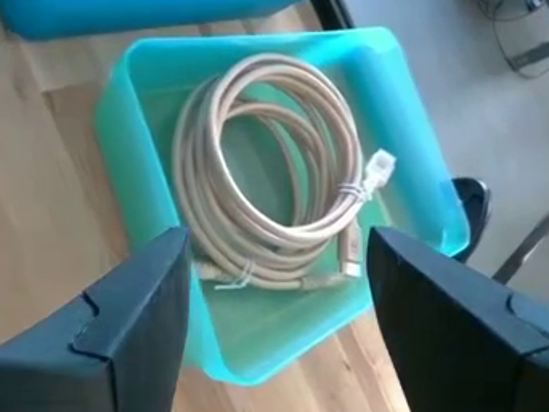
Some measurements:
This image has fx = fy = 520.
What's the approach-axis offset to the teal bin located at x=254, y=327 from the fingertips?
The teal bin located at x=254, y=327 is 18.8 cm ahead.

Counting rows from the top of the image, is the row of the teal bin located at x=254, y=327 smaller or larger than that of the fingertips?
The row number is larger for the teal bin located at x=254, y=327.

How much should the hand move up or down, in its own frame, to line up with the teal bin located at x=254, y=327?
It's 17.2 cm down.

